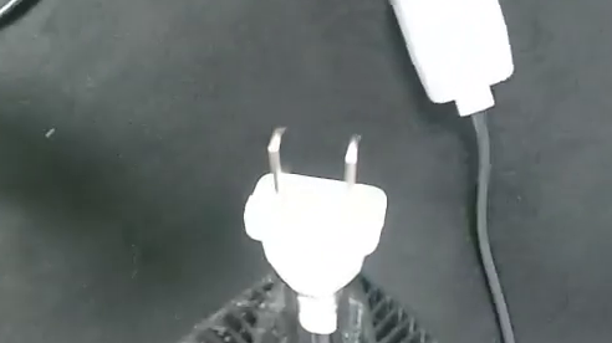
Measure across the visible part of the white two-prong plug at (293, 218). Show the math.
Real span ≈ 2.8 cm
Edges: (248, 202), (374, 249)
Span in the image = sqrt((374 - 248)^2 + (249 - 202)^2) = 134 px
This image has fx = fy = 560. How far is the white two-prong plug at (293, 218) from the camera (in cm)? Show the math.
Distance = focal length * real span / span in the image = 560 * 2.8 / 134 = 11.7 cm
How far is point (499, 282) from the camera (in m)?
0.239
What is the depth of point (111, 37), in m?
0.210
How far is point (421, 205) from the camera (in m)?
0.230
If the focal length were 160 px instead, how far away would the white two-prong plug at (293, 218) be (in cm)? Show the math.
Distance = focal length * real span / span in the image = 160 * 2.8 / 134 = 3.3 cm
